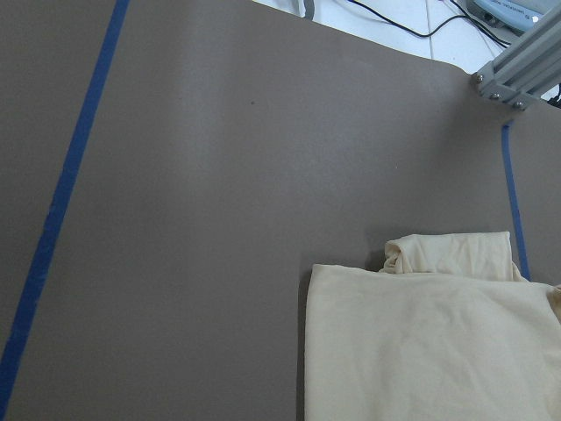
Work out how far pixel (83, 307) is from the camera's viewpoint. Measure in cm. 25.1 centimeters
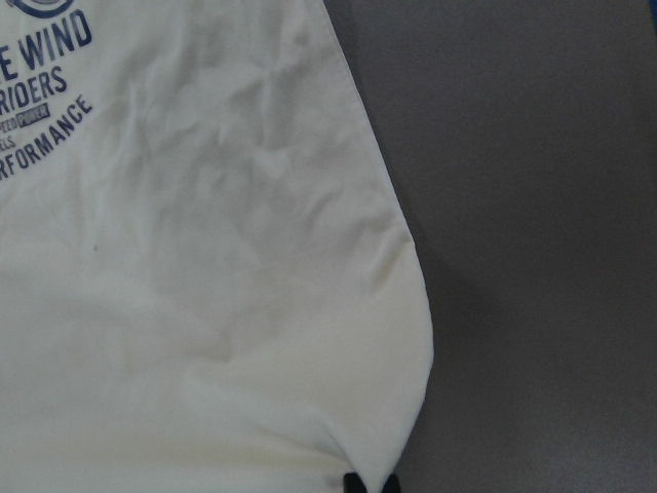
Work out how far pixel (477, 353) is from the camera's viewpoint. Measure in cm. 20.7 centimeters
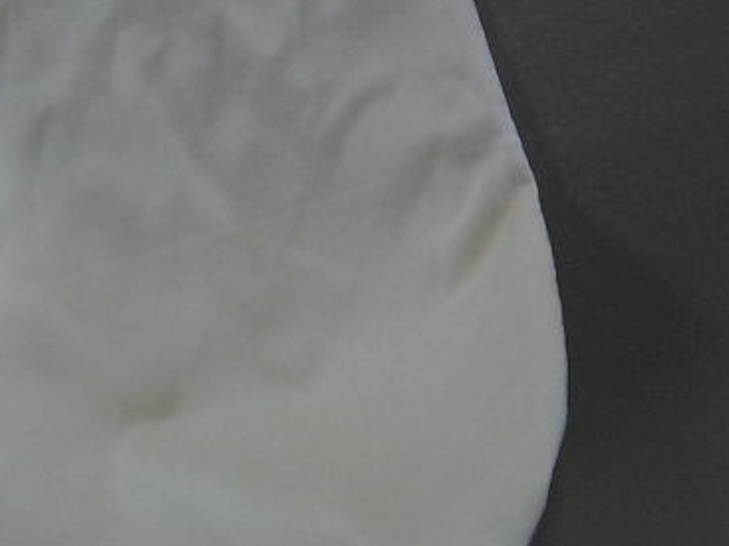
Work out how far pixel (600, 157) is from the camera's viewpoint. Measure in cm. 20.2 centimeters
